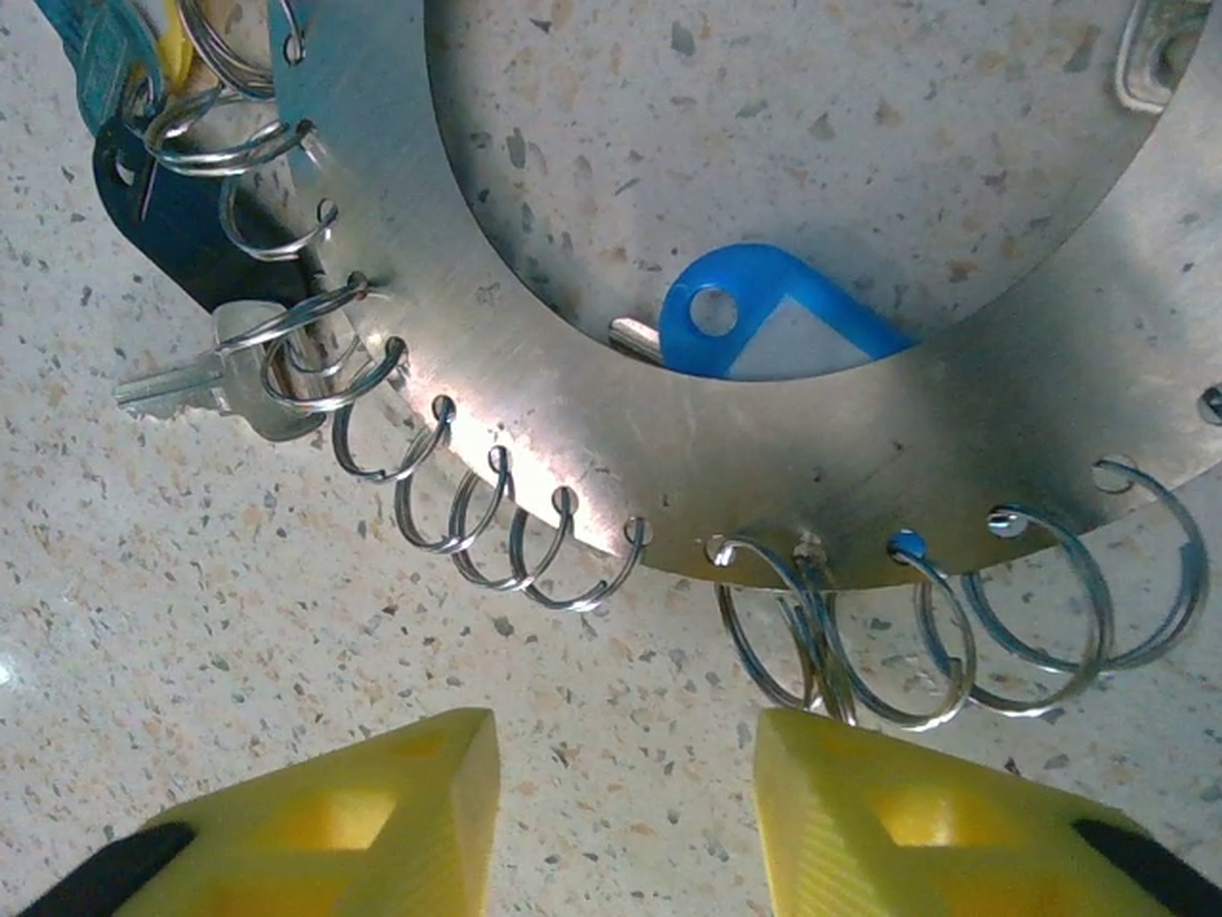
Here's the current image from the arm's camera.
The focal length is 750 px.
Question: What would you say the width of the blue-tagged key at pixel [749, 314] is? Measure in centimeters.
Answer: Approximately 1.5 cm.

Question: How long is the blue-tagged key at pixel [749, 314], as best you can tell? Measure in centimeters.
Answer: 2.5 cm.

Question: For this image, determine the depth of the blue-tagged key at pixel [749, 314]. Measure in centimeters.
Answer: Around 9.1 cm.

